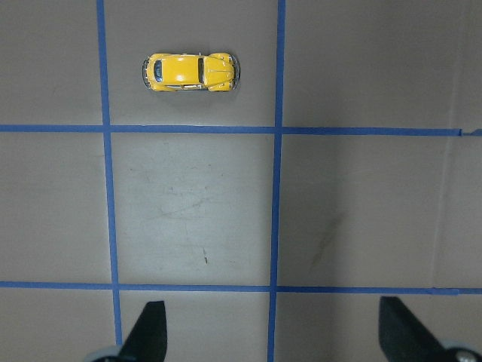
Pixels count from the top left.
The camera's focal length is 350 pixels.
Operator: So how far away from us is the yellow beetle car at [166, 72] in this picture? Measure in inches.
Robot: 17.3 in
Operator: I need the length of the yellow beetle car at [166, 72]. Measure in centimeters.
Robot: 12.7 cm
